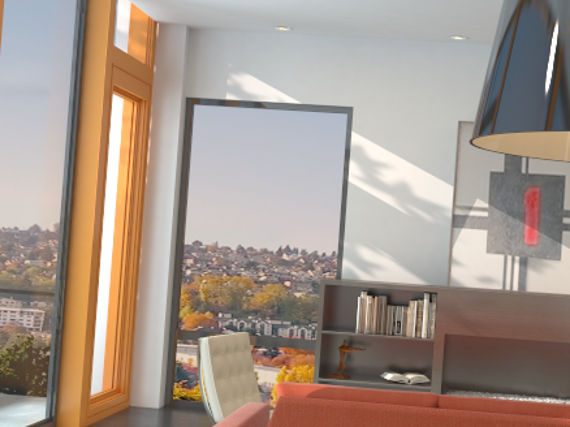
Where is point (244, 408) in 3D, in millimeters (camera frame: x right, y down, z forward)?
(-189, 904, 5378)

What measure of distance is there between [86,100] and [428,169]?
2821 mm

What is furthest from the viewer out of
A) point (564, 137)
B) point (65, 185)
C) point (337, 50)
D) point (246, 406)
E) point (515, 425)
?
point (337, 50)

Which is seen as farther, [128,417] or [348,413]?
[128,417]

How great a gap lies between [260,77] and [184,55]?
2.14 feet

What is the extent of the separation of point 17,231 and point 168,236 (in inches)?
88.7

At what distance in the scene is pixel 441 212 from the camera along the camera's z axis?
9.34m

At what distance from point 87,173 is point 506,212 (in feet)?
10.6

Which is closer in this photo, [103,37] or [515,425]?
[515,425]

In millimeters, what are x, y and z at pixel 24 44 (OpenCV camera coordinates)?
(-1618, -1048, 7316)

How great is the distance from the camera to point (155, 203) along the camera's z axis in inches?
377

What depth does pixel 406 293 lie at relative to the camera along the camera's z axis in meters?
9.21

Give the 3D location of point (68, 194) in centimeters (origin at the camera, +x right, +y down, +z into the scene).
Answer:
(-152, -13, 826)

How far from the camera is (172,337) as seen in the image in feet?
31.8

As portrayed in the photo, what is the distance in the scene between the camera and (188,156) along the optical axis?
972cm

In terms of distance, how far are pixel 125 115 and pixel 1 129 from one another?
7.27 ft

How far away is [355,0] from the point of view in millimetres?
8091

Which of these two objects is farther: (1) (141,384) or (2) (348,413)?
(1) (141,384)

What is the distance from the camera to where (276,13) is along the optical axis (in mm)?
8784

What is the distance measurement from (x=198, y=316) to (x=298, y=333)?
853 mm

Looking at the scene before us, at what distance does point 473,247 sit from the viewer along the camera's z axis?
354 inches

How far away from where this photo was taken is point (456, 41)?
9.29 m

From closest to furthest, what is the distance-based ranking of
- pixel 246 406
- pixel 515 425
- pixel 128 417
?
pixel 515 425 → pixel 246 406 → pixel 128 417
